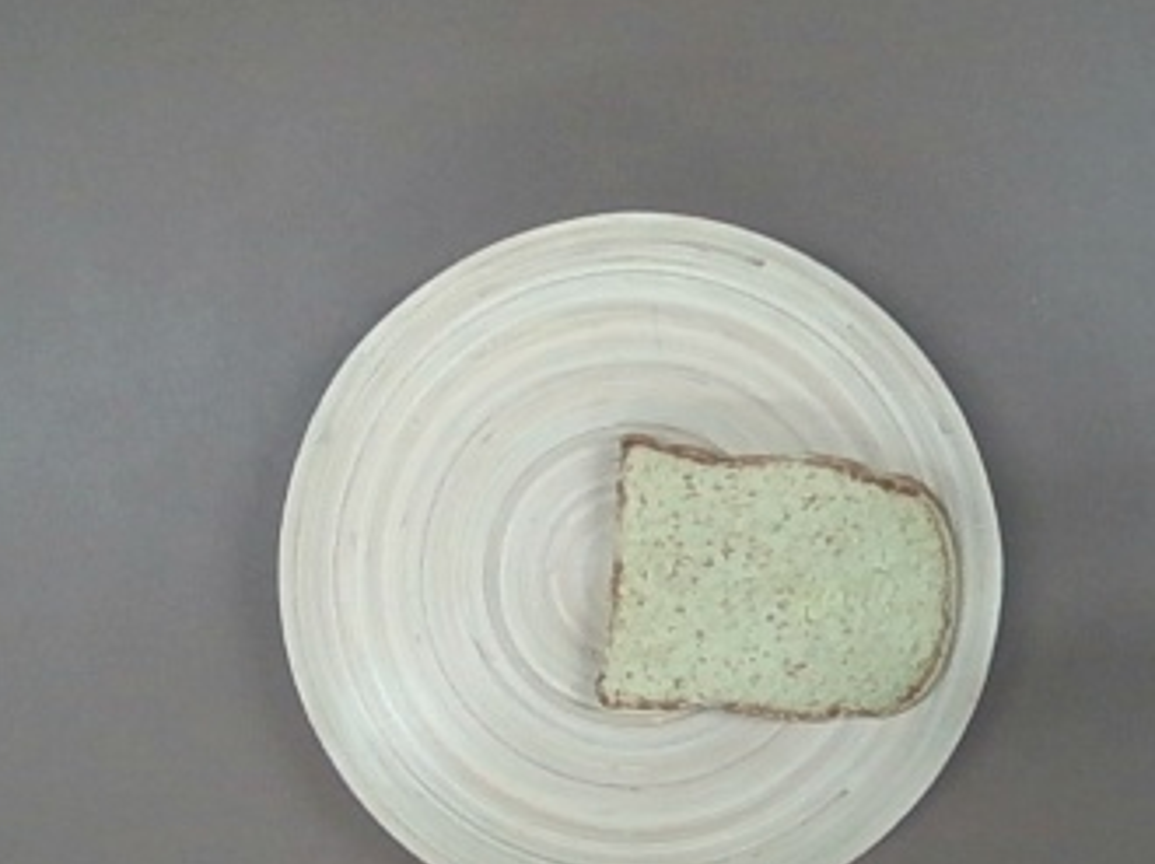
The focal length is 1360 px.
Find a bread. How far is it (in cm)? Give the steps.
Position in the image: (782, 589)
Edge pixels: (613, 570), (955, 602)
Size in the image = sqrt((955 - 613)**2 + (602 - 570)**2) = 343 px
Physical size ~ 14.2 cm
Distance = focal length * physical size / size in the image = 1360 * 14.2 / 343 = 56.3 cm
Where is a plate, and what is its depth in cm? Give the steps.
Position in the image: (449, 519)
Edge pixels: (281, 571), (999, 571)
Size in the image = 999 - 281 = 718 px
Physical size ~ 30.0 cm
Distance = focal length * physical size / size in the image = 1360 * 30.0 / 718 = 56.8 cm
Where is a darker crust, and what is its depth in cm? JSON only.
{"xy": [698, 456], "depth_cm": 57.4}
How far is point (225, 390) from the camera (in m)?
0.61
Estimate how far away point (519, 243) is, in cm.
55.8
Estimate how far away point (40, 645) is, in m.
0.62
